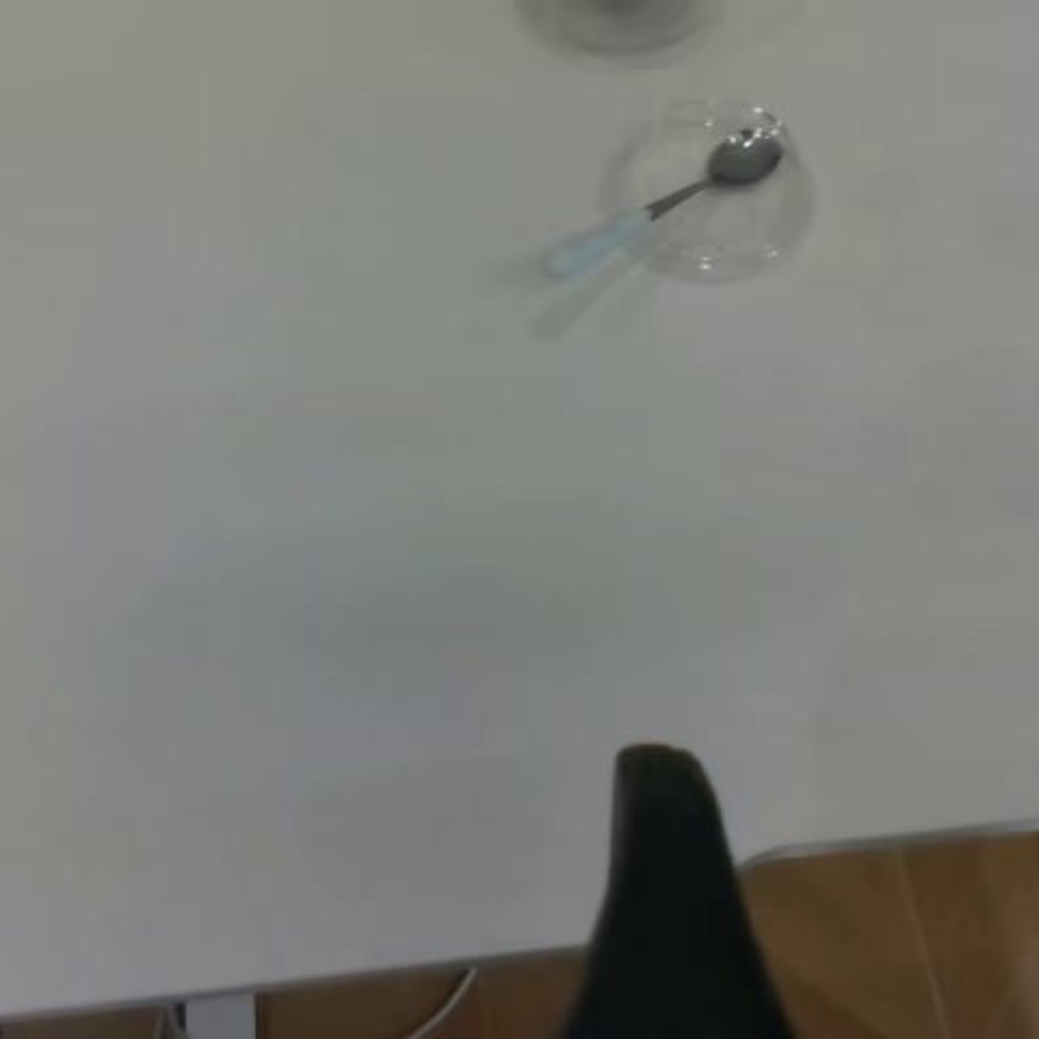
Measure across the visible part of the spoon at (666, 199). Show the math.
True span ≈ 11.9 cm
Edge pixels: (546, 262), (778, 141)
Span in the image = √((778 − 546)² + (262 − 141)²) = 262 px
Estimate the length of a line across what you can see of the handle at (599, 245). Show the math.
True span ≈ 5.0 cm
Edge pixels: (551, 271), (650, 218)
Span in the image = √((650 − 551)² + (271 − 218)²) = 112 px
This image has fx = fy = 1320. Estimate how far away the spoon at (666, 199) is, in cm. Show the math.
Distance from the camera = focal length × true span / span in the image = 1320 × 11.9 / 262 = 60.0 cm
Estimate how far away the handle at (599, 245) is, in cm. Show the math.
Distance from the camera = focal length × true span / span in the image = 1320 × 5.0 / 112 = 58.9 cm
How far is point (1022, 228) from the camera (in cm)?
56.8
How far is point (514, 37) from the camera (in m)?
0.62
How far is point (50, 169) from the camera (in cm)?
59.1
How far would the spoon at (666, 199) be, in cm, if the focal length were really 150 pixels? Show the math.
Distance from the camera = focal length × true span / span in the image = 150 × 11.9 / 262 = 6.8 cm
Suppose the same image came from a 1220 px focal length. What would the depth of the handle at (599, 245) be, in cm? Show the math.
Distance from the camera = focal length × true span / span in the image = 1220 × 5.0 / 112 = 54.5 cm
